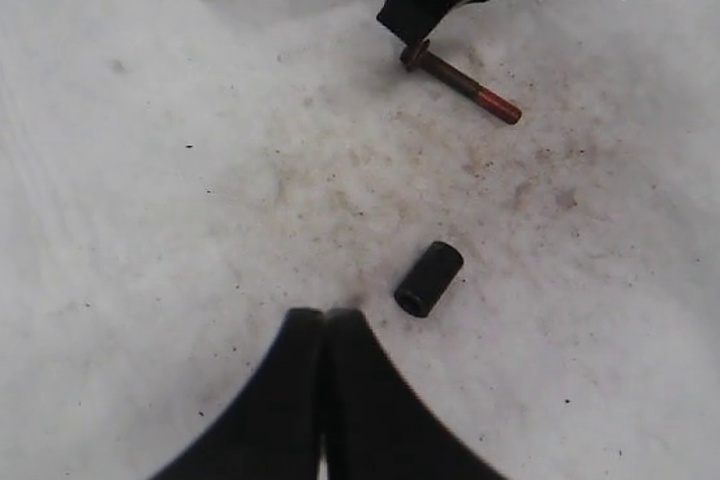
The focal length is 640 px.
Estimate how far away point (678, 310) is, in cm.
33.5
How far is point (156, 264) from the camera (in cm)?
28.0
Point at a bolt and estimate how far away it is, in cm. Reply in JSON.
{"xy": [415, 57], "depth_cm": 35.1}
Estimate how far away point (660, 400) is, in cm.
31.1
